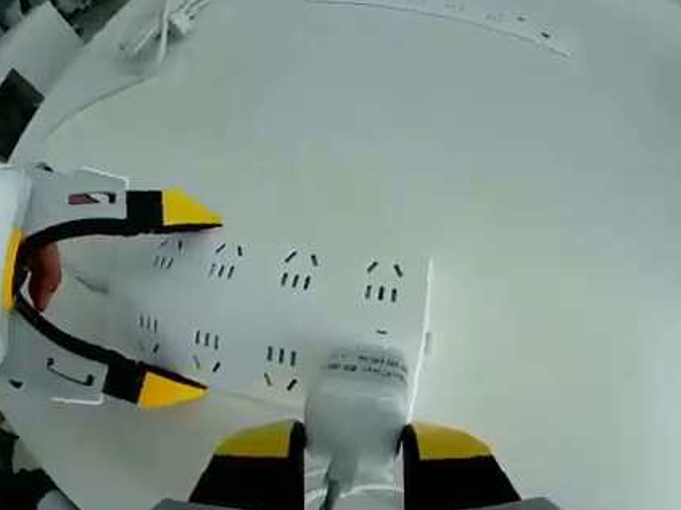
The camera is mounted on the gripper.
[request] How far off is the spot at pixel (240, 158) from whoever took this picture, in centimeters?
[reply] 24.1 centimeters.
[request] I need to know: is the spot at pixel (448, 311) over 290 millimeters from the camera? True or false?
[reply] False.
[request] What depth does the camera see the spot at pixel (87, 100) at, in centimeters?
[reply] 32.2 centimeters.
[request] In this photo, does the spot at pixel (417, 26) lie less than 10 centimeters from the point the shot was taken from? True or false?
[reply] False.
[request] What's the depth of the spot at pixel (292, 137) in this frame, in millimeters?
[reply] 240 millimeters.
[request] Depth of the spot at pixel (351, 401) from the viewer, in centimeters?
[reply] 10.1 centimeters.
